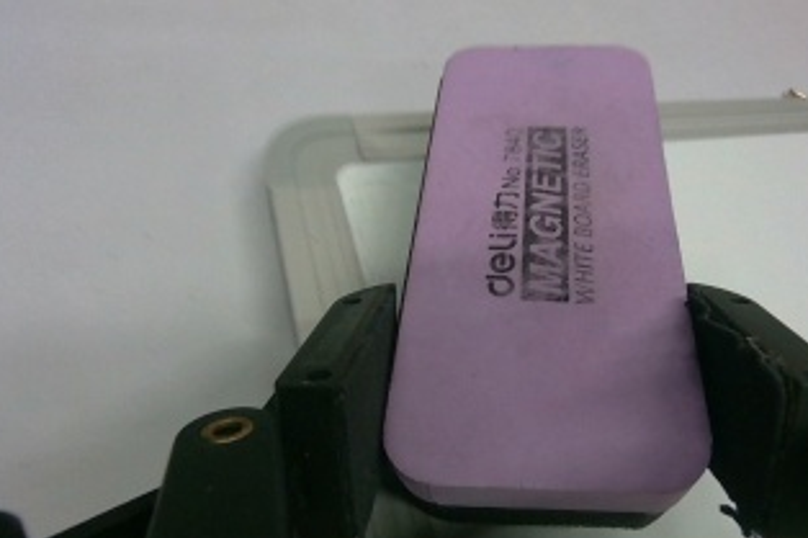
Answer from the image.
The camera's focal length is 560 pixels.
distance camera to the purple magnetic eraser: 0.083 m
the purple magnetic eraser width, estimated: 0.046 m
